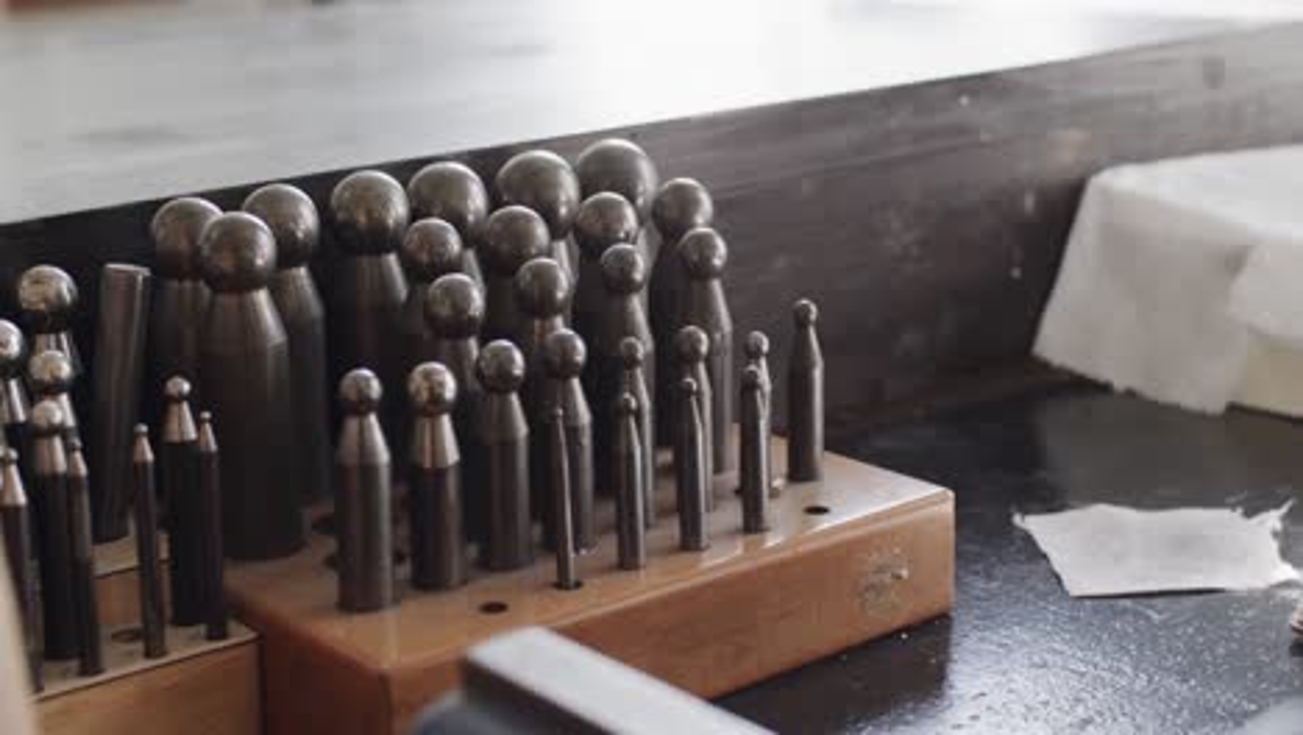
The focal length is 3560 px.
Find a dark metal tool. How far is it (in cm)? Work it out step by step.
Pixel: (249, 391)
Opposite edges: (232, 212), (265, 558)
Span in the image = sqrt((265 - 232)^2 + (558 - 212)^2) = 348 px
Physical span: about 6.4 cm
Depth = focal length * physical span / span in the image = 3560 * 6.4 / 348 = 65.5 cm
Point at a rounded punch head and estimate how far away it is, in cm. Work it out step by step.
Pixel: (541, 187)
Opposite edges: (510, 160), (572, 215)
Span in the image = sqrt((572 - 510)^2 + (215 - 160)^2) = 83 px
Physical span: about 1.6 cm
Depth = focal length * physical span / span in the image = 3560 * 1.6 / 83 = 68.6 cm
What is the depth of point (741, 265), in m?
0.796
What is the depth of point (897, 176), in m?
0.829
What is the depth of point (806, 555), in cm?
67.5
